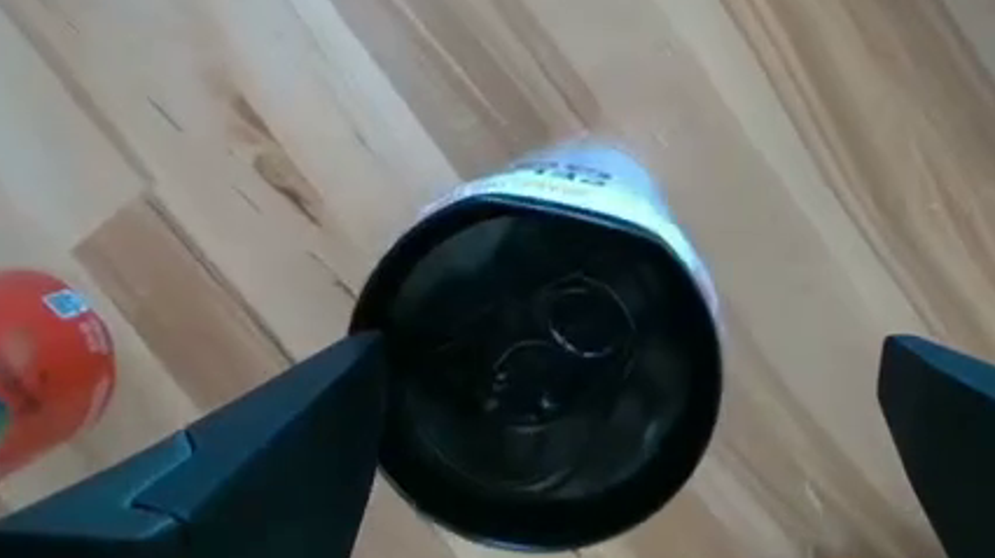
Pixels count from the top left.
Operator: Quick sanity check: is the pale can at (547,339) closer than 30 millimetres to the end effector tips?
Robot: yes
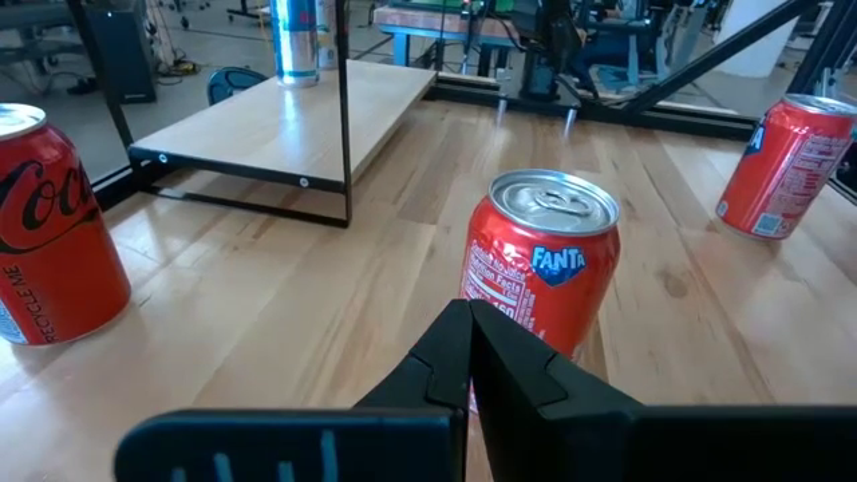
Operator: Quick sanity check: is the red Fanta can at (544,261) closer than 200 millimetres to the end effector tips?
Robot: yes
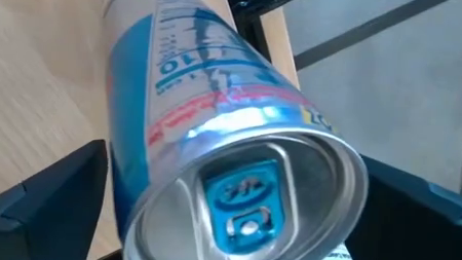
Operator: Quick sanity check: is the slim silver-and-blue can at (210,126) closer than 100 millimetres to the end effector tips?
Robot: yes
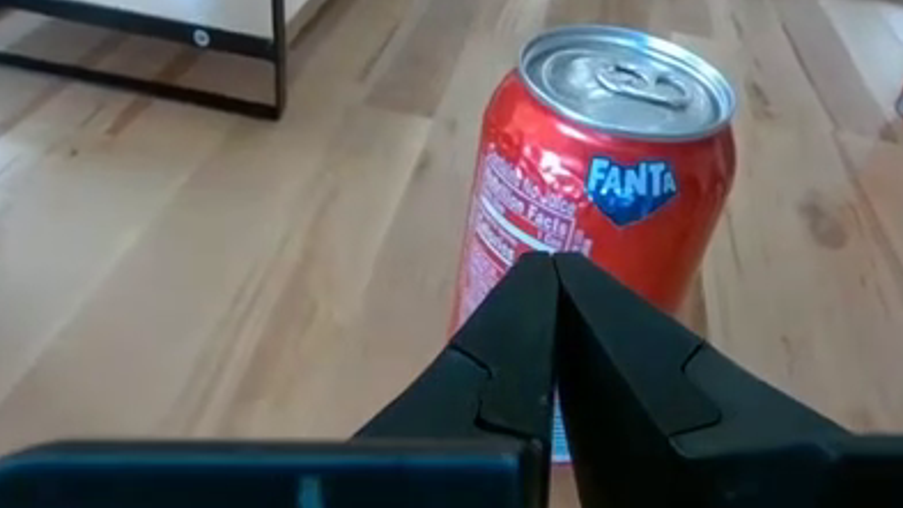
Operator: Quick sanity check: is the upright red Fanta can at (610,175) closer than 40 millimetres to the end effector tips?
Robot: no
